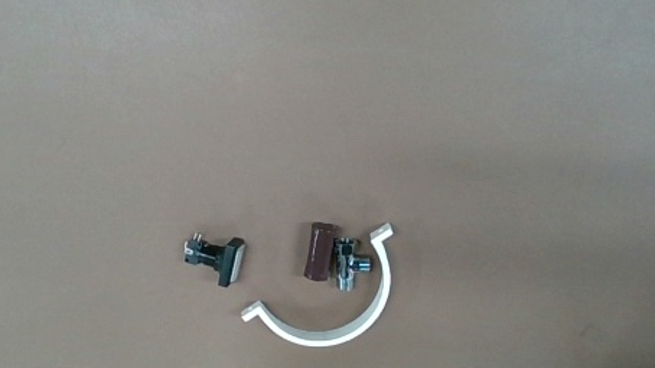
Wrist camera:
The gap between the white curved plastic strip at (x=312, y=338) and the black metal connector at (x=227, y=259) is 4 cm.
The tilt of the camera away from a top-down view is 12 deg.
